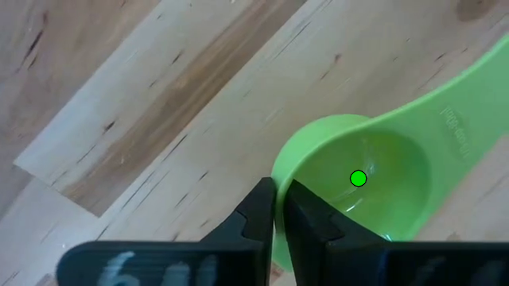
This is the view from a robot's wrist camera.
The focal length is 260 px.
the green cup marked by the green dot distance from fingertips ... 4 centimetres
